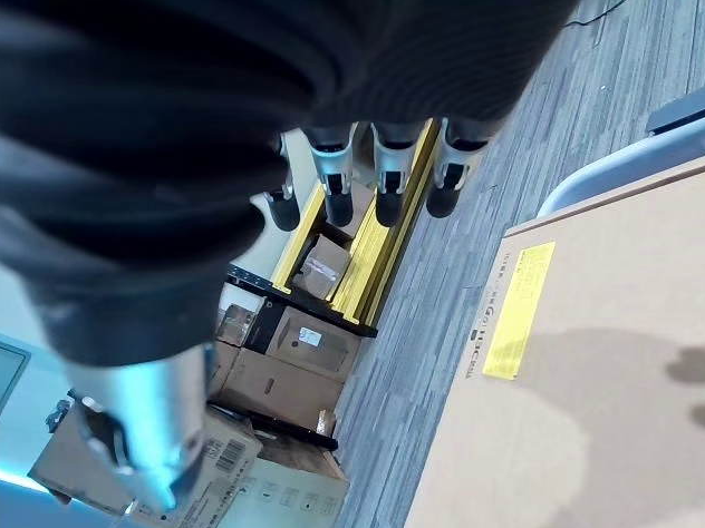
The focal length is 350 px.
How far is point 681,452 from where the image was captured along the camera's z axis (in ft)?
0.475

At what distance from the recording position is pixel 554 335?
229mm

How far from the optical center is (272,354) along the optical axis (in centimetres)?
149.8

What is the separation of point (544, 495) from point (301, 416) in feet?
4.833

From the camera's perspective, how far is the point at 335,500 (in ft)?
3.962

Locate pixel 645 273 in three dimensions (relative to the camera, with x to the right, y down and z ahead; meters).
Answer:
(0.157, 0.005, 0.197)

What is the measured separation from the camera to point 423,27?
0.067m

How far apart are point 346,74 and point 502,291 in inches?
10.50

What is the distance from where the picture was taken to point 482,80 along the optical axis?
3.18 inches

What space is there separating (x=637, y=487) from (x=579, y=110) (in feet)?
3.696

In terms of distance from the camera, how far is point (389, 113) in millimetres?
85

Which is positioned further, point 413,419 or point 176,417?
point 413,419

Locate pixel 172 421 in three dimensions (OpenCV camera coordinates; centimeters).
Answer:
(-4.0, 3.5, 7.4)

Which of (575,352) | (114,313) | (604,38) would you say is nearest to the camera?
(114,313)

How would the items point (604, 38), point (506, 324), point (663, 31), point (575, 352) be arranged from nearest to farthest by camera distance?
point (575, 352), point (506, 324), point (663, 31), point (604, 38)

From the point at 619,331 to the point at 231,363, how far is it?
1.436 m

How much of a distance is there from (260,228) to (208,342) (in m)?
0.027

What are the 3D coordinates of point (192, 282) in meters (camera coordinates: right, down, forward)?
(-0.028, 0.003, 0.059)

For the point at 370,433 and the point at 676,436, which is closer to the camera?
the point at 676,436

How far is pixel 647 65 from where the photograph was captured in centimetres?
90.7

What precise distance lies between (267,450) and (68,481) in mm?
572

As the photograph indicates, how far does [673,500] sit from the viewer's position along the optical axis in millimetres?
139

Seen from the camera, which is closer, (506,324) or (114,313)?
(114,313)
